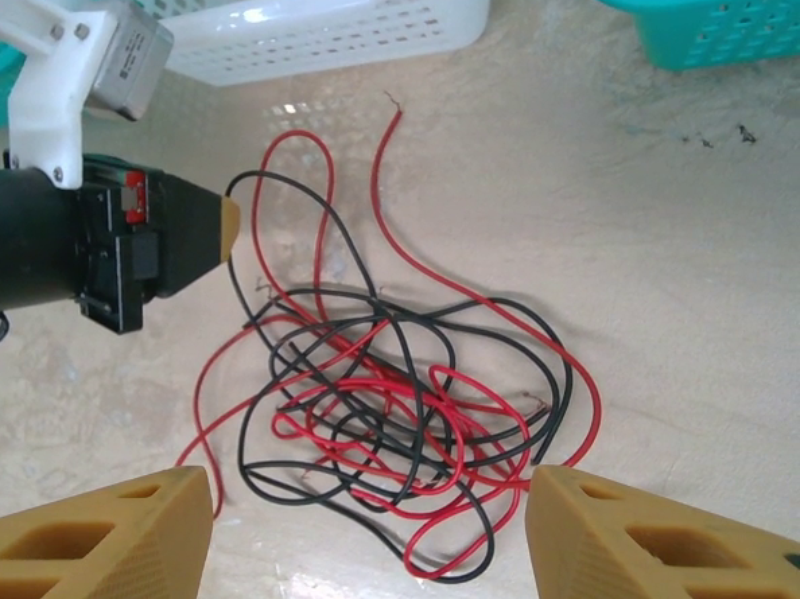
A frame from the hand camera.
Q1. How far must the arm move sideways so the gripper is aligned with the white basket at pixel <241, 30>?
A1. 6.1 cm to the left or so.

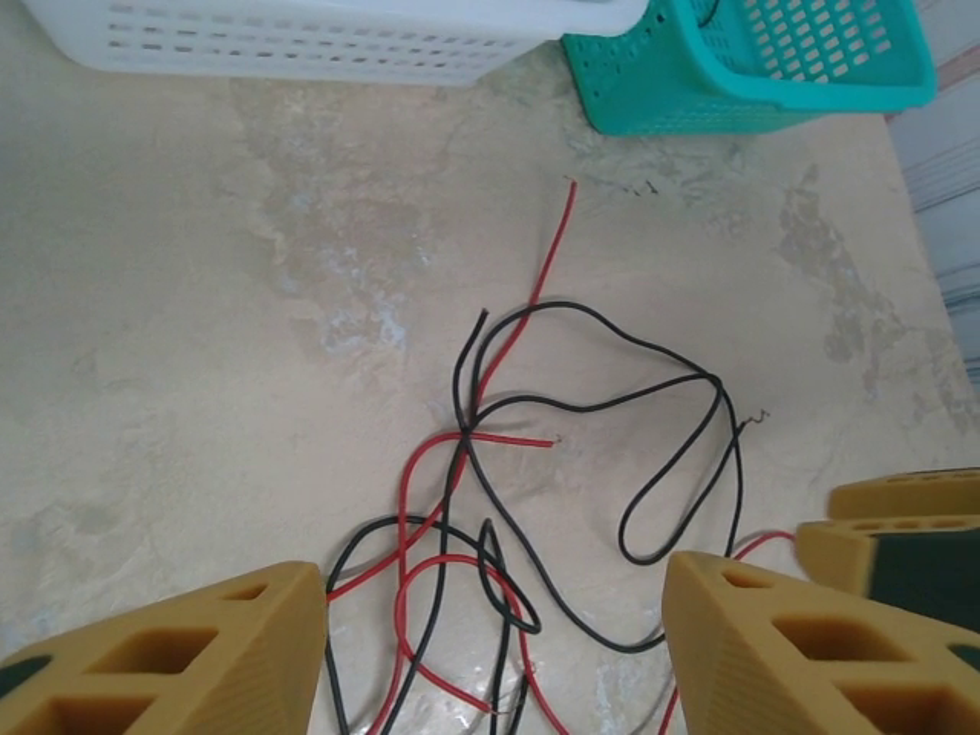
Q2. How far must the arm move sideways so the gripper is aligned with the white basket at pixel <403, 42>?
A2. 3.6 cm to the left or so.

